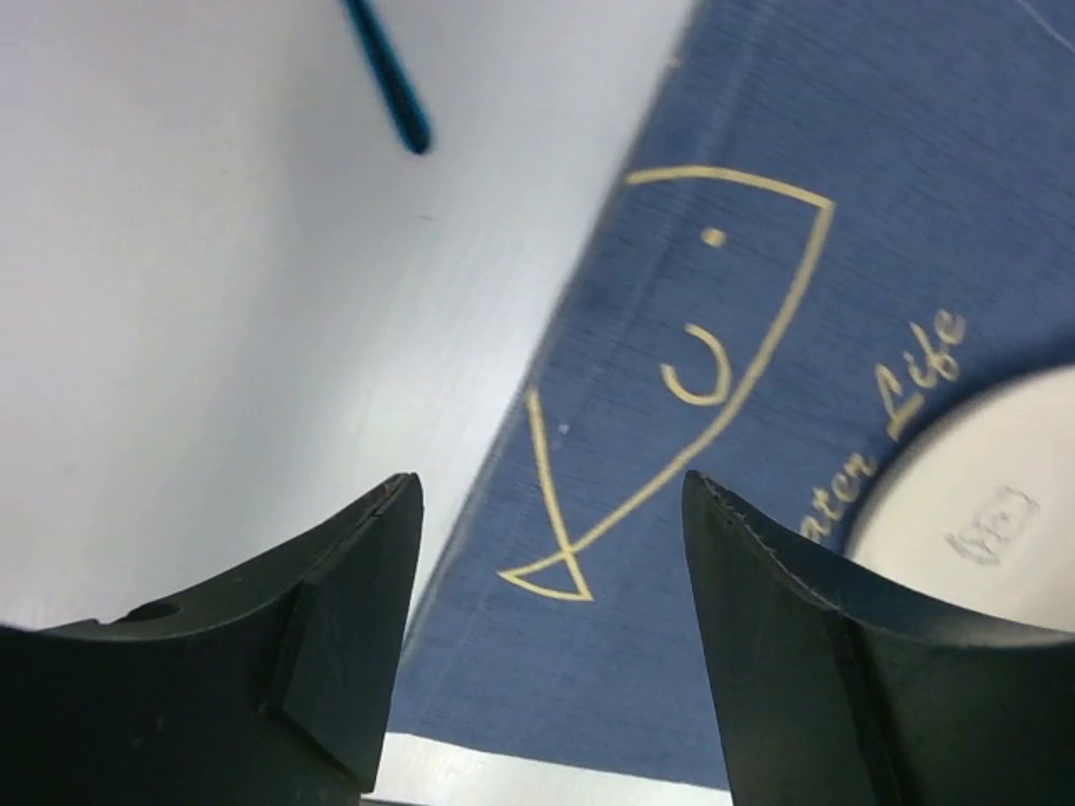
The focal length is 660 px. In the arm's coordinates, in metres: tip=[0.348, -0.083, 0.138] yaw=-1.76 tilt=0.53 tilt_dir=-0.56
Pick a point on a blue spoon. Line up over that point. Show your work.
Blue spoon: at (412, 125)
Spot straight below the gripper: (491, 343)
Error right in the image ≈ -0.023 m
Error up in the image ≈ 0.080 m
Image right, in the arm's axes = (cos(yaw), sin(yaw)) = (cos(-1.76), sin(-1.76)) = (-0.188, -0.982)
Image up, in the arm's axes = (-sin(yaw), cos(yaw)) = (0.982, -0.188)
Move = error right × image right + error up × image up = -0.023 × (-0.188, -0.982) + 0.080 × (0.982, -0.188) = (0.083, 0.008) m
Target = tip + move = (0.348, -0.083) + (0.083, 0.008) = (0.431, -0.075) m
Length of the move = √(0.083² + 0.008²) = 0.083 m
Lined up before moving (within 0.02 m)? 0.083 ≥ 0.02, so no
